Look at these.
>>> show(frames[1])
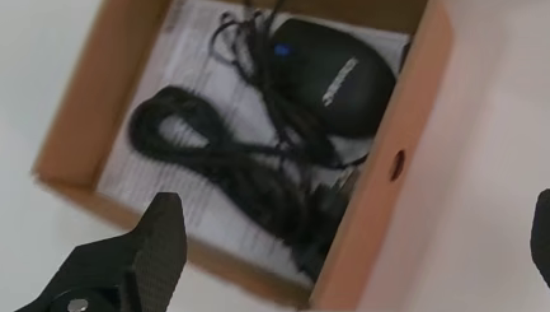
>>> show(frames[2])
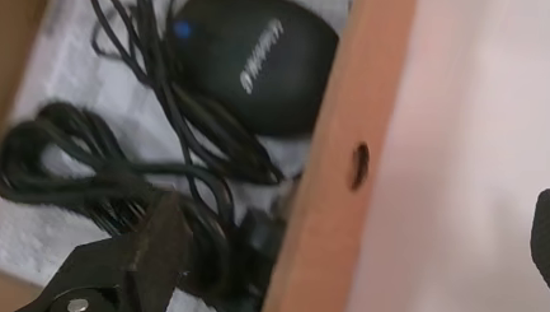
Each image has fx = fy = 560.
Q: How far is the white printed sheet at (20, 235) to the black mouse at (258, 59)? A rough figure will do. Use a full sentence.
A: The straight-line distance between the white printed sheet at (20, 235) and the black mouse at (258, 59) is 180 millimeters.
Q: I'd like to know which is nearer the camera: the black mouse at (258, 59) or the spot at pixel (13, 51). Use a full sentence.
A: Between the black mouse at (258, 59) and the spot at pixel (13, 51), the one that comes first in depth is the black mouse at (258, 59).
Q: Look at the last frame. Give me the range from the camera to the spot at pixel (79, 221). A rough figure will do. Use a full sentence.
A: The z-distance from the camera to the spot at pixel (79, 221) is 301 millimeters.
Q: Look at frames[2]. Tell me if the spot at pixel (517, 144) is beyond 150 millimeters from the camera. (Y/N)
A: Y
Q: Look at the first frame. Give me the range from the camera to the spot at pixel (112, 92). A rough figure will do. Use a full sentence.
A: The spot at pixel (112, 92) sits 446 millimeters from the camera.
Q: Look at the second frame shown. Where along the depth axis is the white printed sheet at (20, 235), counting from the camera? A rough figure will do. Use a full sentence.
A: The white printed sheet at (20, 235) is at a depth of 321 millimeters.
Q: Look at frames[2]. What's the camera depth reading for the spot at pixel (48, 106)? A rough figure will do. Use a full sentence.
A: The distance between the lens and the spot at pixel (48, 106) is 306 millimeters.
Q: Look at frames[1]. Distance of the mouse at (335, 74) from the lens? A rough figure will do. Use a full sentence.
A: The camera is separated from the mouse at (335, 74) by 345 millimeters.
